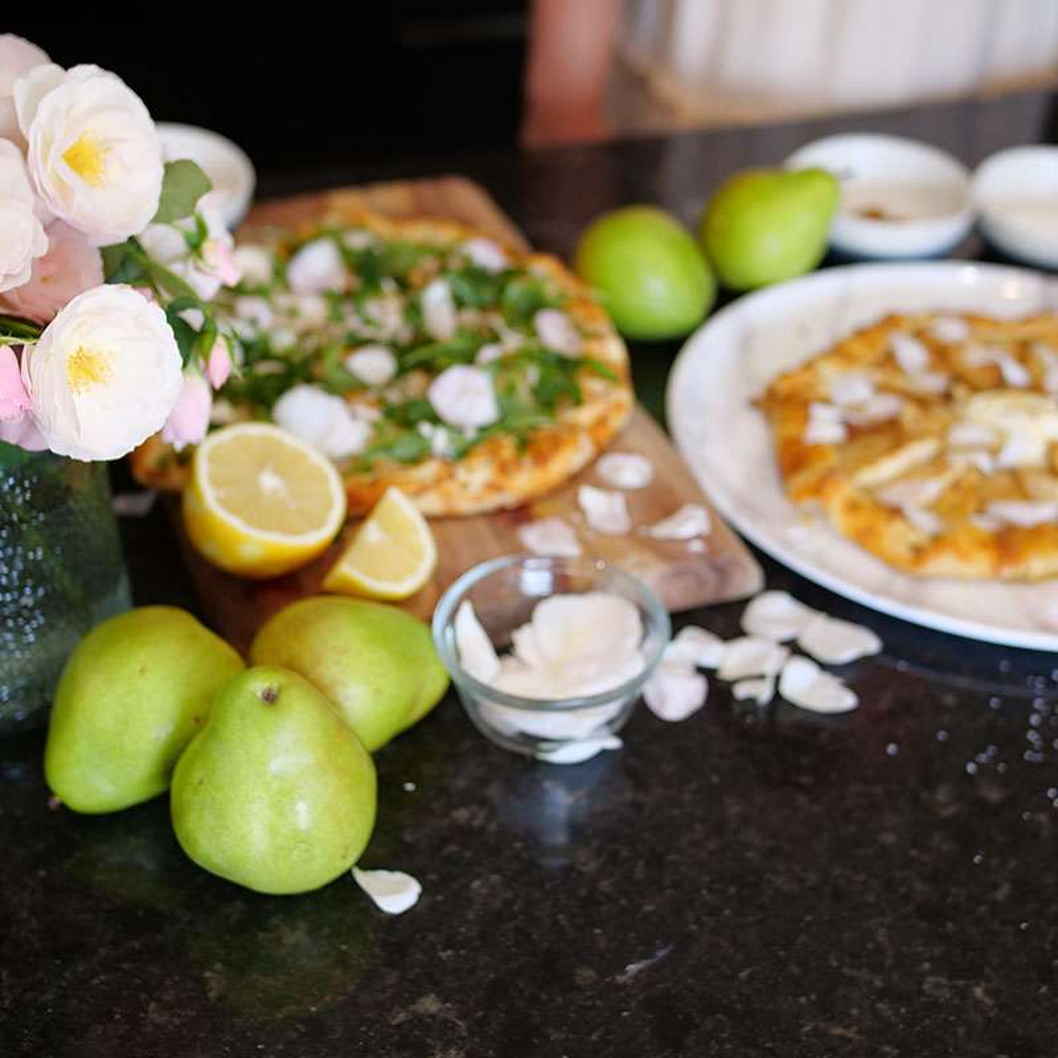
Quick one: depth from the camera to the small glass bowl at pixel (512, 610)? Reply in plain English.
Close to 0.935 m.
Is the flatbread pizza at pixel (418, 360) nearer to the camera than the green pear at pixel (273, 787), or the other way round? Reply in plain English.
The green pear, it seems.
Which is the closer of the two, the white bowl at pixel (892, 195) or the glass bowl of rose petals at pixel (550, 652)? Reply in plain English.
The glass bowl of rose petals is closer.
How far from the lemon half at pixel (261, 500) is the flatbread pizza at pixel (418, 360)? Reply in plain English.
Just about 0.162 m.
